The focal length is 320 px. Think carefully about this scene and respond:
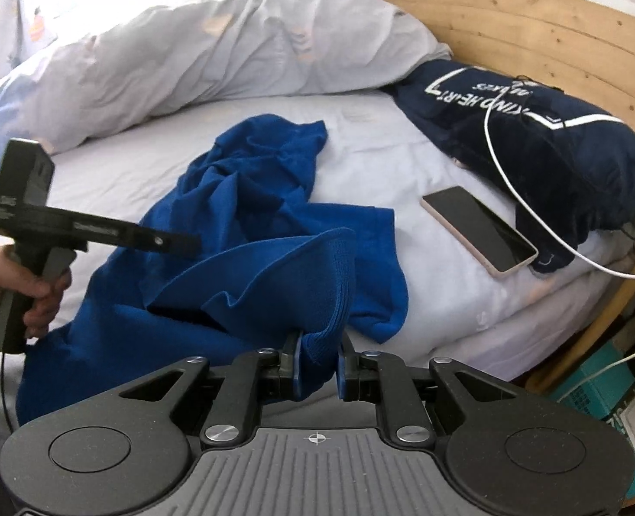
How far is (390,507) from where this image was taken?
1.50 inches

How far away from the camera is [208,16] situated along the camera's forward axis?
0.689 m

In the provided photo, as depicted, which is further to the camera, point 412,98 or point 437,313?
point 412,98

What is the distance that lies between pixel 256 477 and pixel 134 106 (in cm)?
87.2

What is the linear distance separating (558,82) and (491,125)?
386 mm

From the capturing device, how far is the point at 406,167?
479mm

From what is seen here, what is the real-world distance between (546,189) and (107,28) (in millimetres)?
1036

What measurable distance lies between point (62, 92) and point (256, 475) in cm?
94.1

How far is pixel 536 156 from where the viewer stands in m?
0.344

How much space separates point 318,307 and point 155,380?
0.223ft

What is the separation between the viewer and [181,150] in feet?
1.831

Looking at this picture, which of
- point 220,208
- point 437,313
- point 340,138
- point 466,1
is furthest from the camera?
point 466,1

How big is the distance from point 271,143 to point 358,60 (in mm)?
473

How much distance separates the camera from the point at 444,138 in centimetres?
53.5

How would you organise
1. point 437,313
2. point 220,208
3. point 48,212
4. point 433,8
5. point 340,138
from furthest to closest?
1. point 433,8
2. point 340,138
3. point 220,208
4. point 437,313
5. point 48,212

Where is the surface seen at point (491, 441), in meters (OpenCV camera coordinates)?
(0.034, 0.035, 0.050)

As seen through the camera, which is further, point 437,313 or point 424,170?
point 424,170

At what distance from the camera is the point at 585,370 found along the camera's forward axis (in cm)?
39.3

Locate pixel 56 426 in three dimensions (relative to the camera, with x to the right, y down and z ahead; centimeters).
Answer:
(-5.6, 3.6, 4.6)

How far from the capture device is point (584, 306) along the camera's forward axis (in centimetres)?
36.4

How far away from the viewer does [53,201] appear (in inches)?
17.94

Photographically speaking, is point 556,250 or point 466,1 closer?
point 556,250

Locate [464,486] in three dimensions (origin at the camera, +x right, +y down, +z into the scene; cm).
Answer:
(2.4, 3.7, 4.0)
